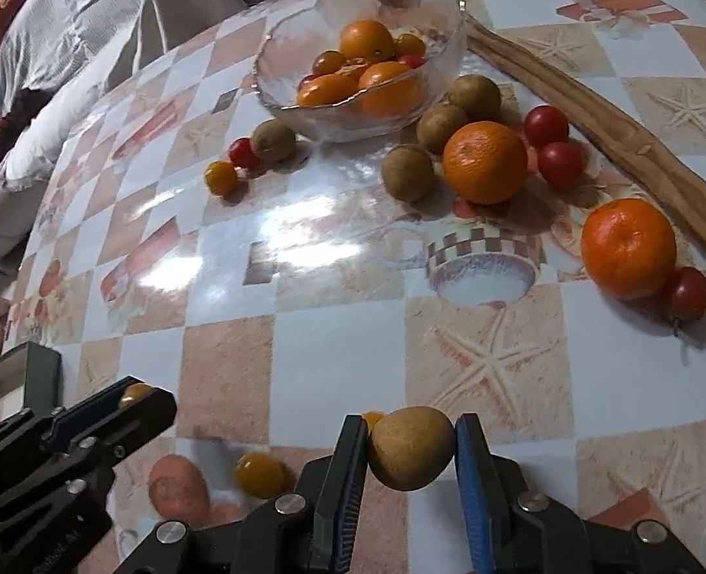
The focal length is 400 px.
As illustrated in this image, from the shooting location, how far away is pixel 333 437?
0.163 metres

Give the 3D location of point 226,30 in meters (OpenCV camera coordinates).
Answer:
(-0.146, -0.280, 0.356)

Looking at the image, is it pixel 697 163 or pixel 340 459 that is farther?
pixel 697 163

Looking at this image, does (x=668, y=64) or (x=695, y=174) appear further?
(x=668, y=64)

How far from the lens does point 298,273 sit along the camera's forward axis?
20.0cm

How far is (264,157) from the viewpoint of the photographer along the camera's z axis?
0.753 ft

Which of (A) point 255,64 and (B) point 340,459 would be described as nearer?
(B) point 340,459

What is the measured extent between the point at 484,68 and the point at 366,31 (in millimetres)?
75

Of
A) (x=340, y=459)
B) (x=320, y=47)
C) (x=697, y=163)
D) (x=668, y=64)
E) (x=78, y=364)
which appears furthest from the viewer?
(x=78, y=364)

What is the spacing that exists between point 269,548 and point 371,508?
98mm

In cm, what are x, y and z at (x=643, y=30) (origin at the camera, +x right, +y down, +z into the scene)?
(18.4, -18.3, 17.5)

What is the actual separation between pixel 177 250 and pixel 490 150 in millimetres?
200

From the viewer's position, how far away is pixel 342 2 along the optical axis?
0.220 m

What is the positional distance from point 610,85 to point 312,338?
0.704 feet

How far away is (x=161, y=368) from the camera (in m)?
0.218

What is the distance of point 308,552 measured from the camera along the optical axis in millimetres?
63

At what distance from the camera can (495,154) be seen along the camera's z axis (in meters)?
0.148

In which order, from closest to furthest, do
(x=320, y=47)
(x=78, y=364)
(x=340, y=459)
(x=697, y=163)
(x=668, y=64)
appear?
(x=340, y=459), (x=697, y=163), (x=668, y=64), (x=320, y=47), (x=78, y=364)

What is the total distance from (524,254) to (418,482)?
10.5 centimetres

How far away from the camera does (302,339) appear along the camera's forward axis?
0.185 meters

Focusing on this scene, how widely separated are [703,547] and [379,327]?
17.1cm

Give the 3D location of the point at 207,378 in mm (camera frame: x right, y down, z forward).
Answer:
(-79, 47, 201)

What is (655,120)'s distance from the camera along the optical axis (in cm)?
15.4
